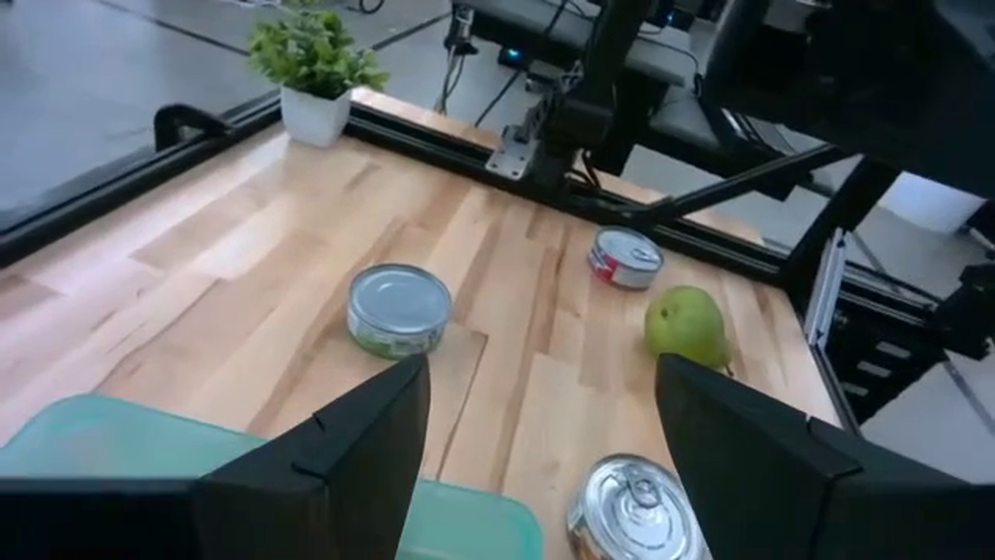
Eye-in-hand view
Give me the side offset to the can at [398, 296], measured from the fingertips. 3.8 in to the left.
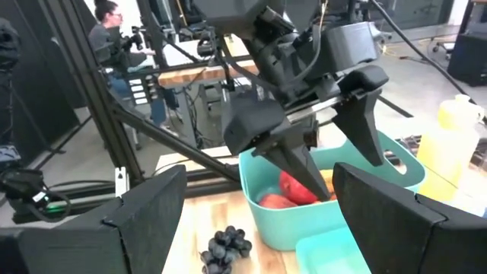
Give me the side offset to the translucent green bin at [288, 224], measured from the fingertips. 2.2 in to the right.
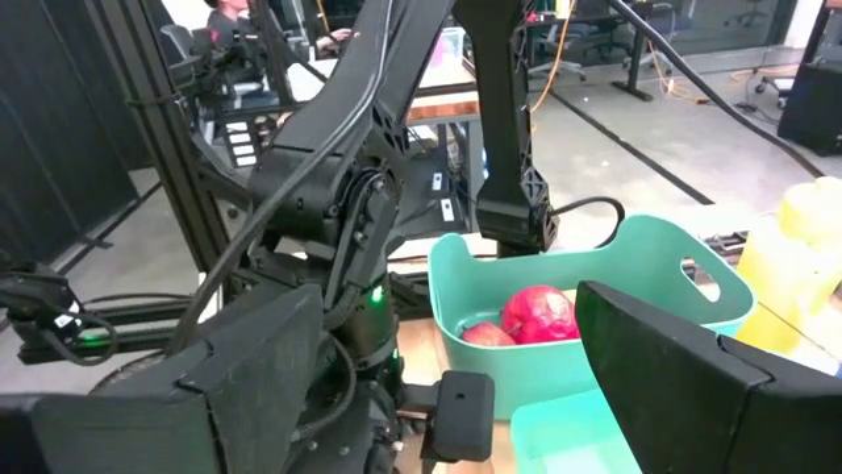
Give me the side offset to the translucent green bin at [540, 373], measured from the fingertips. 3.5 in to the right.
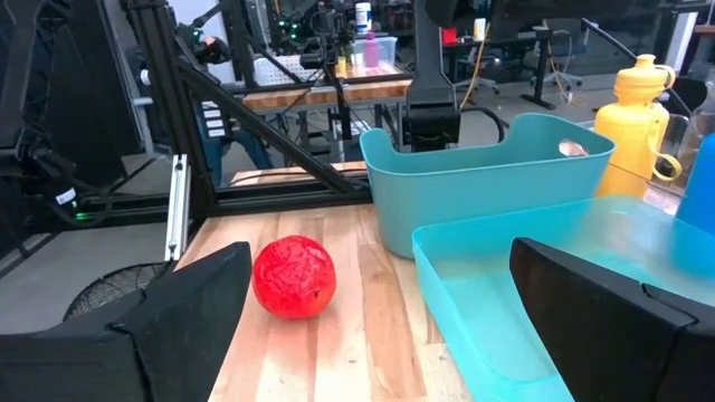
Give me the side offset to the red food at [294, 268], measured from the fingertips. 2.6 in to the left.
